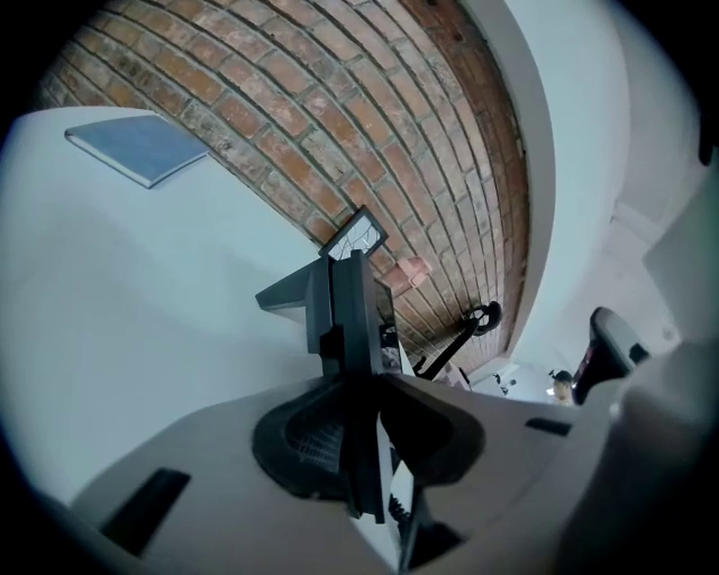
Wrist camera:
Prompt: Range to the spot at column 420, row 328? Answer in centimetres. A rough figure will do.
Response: It's 77 cm away.

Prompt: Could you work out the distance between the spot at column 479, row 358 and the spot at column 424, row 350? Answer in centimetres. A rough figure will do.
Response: Roughly 109 cm in a straight line.

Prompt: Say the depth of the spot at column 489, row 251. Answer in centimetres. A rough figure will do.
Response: Its depth is about 56 cm.

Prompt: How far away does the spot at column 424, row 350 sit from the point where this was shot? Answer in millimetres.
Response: Estimated at 963 mm.

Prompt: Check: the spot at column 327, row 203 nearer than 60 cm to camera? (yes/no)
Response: Yes.

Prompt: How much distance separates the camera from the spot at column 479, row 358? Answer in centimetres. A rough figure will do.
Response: Depth: 150 cm.

